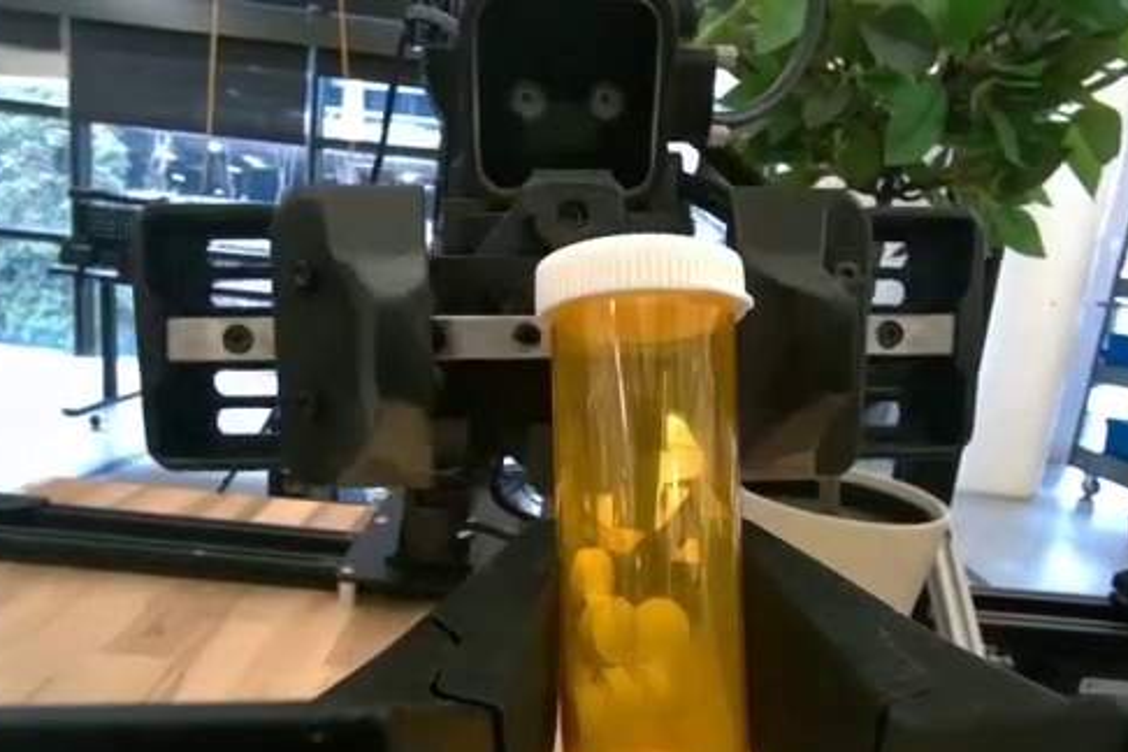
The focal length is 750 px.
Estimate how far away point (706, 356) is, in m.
0.09
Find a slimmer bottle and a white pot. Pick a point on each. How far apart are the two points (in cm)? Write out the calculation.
Slimmer bottle: at (639, 293), depth ≈ 9.0 cm
White pot: at (876, 553), depth ≈ 39.2 cm
Offset across the image ≈ 17.4 cm
Depth offset = 39.2 - 9.0 = 30.2 cm
Straight-line distance = √(offset across the image² + depth offset²) = √(17.4² + 30.2²) = 34.9 cm
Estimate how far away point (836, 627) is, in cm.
7.1
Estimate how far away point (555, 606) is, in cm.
8.7
